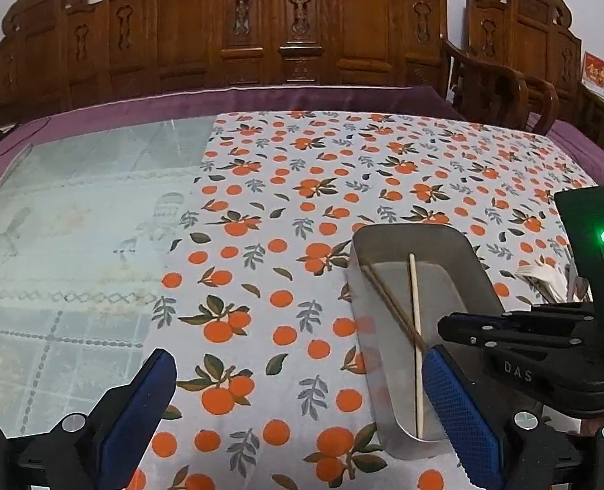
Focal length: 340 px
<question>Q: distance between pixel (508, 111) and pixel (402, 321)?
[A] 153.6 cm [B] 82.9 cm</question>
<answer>[B]</answer>
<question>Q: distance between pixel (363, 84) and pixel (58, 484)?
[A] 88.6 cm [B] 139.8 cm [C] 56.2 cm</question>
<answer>[B]</answer>
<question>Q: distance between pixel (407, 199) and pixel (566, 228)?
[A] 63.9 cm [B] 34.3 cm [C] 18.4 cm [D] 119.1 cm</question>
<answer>[B]</answer>
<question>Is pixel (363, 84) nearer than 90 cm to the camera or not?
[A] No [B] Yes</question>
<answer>[A]</answer>
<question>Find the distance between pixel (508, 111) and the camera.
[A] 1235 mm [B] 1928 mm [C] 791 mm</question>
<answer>[C]</answer>
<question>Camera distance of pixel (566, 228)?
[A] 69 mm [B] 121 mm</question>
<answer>[B]</answer>
